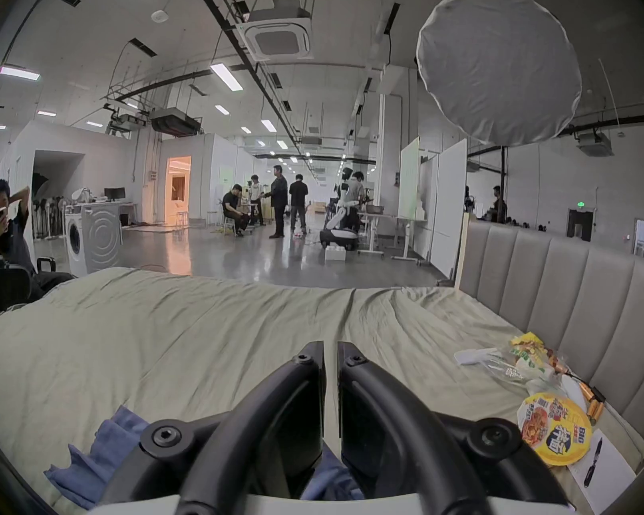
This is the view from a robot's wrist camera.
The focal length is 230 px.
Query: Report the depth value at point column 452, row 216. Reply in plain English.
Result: Looking through the camera, point column 452, row 216 is about 2.521 meters away.
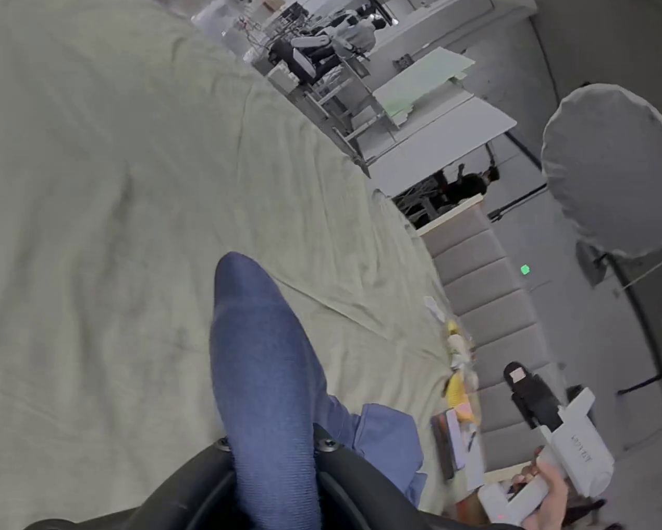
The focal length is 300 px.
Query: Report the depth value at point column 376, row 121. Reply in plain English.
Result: Looking through the camera, point column 376, row 121 is about 4.132 meters away.
